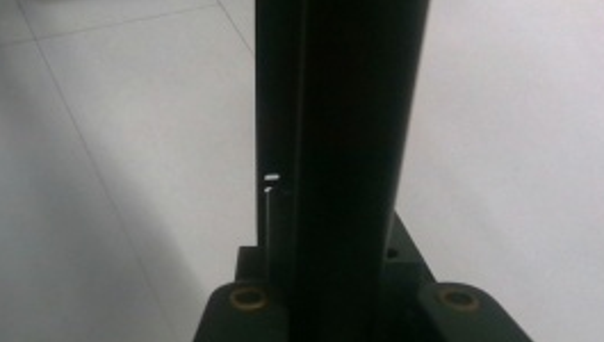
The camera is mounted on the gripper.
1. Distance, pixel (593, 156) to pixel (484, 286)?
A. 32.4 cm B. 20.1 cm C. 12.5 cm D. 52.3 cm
C
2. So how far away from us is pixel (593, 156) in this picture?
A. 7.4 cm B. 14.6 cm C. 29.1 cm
C
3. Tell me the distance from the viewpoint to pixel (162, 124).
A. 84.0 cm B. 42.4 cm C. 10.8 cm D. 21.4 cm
D
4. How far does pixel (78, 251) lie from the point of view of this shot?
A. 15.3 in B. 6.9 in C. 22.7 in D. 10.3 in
B
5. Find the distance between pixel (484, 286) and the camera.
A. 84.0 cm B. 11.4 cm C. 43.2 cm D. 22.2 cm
D
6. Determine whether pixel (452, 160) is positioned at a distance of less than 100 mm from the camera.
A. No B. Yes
A
